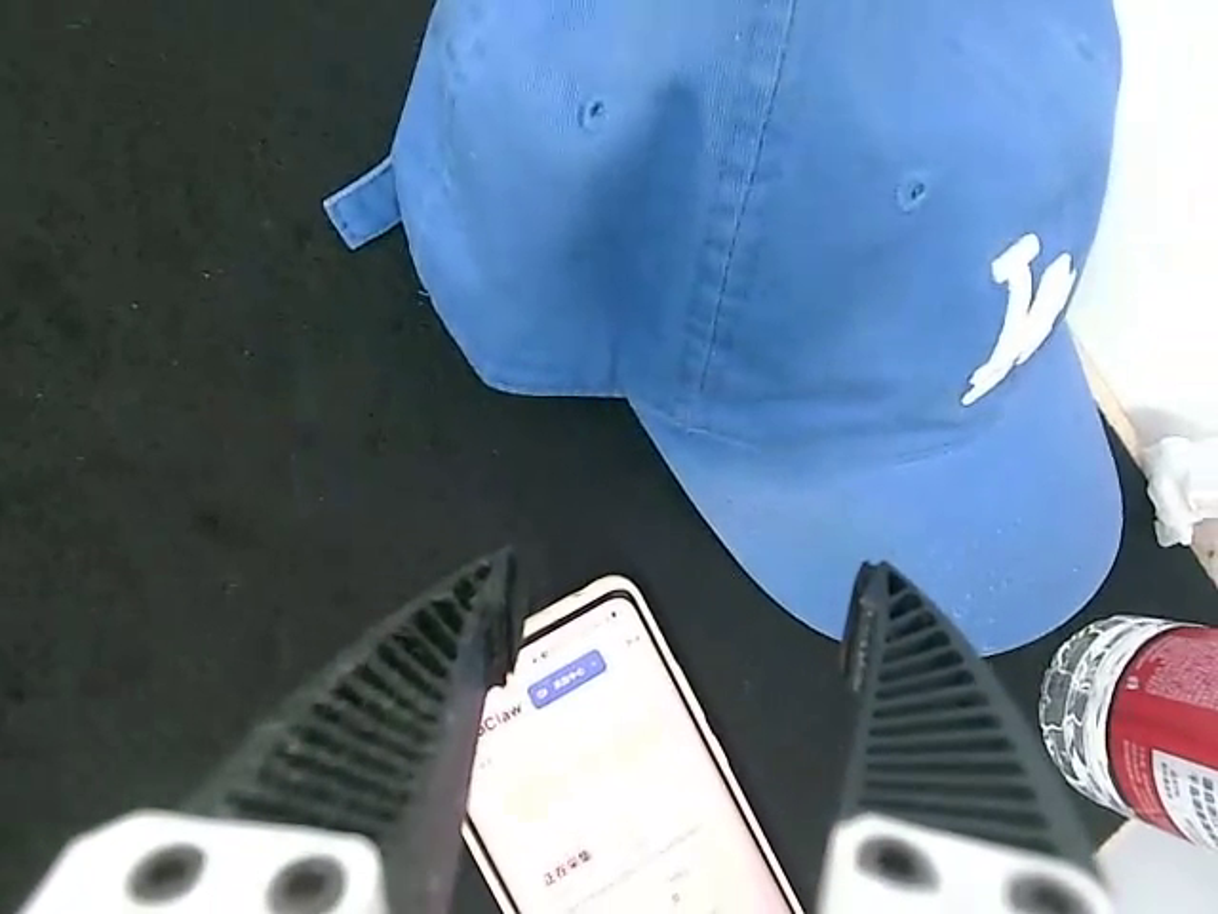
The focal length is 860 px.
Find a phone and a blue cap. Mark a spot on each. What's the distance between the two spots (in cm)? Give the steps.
Phone: at (628, 781), depth ≈ 24.0 cm
Blue cap: at (762, 250), depth ≈ 17.6 cm
Gap across the image ≈ 13.5 cm
Depth gap = 24.0 - 17.6 = 6.4 cm
Straight-line distance = √(gap across the image² + depth gap²) = √(13.5² + 6.4²) = 14.9 cm
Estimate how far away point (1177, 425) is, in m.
0.297
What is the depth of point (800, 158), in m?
0.165
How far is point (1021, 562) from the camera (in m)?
0.250
